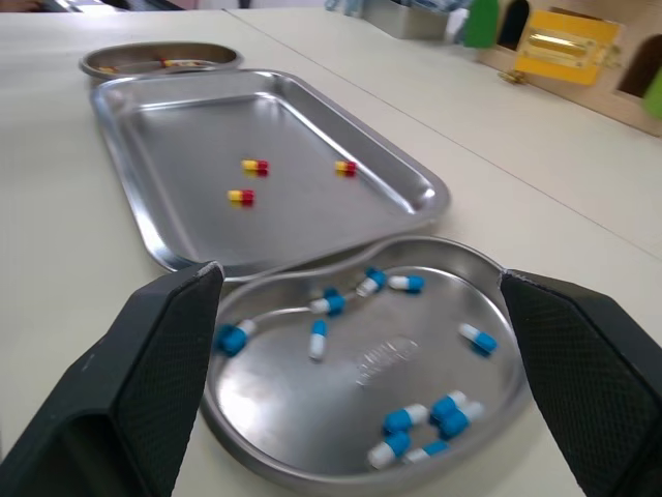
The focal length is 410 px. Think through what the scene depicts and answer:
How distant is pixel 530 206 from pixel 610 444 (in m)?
0.309

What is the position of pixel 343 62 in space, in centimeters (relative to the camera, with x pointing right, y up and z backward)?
(2.3, 27.2, -58.9)

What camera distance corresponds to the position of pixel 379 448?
0.547 ft

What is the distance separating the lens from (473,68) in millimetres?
630

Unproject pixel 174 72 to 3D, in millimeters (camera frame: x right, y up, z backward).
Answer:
(-164, 187, -428)

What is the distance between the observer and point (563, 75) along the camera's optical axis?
0.531m

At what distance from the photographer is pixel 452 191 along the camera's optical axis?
0.342m

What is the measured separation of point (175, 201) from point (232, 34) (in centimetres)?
47.8

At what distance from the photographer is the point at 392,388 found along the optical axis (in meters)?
0.200

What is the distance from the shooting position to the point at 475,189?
1.142 ft

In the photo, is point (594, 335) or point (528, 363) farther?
point (528, 363)

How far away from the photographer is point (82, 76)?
0.462 m

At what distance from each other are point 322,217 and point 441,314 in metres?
0.113

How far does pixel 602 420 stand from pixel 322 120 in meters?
0.383

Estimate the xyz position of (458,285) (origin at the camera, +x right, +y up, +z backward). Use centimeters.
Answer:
(8.2, -2.3, -25.4)

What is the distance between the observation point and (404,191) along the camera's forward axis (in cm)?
32.3

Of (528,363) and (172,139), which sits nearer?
(528,363)

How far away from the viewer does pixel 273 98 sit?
46.1cm

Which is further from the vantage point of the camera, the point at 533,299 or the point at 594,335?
the point at 533,299

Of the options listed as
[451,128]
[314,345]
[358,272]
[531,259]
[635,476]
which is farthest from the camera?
[451,128]

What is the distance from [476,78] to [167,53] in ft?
1.430

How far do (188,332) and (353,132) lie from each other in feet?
1.062

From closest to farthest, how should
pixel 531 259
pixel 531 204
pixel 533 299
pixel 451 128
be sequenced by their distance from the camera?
pixel 533 299, pixel 531 259, pixel 531 204, pixel 451 128
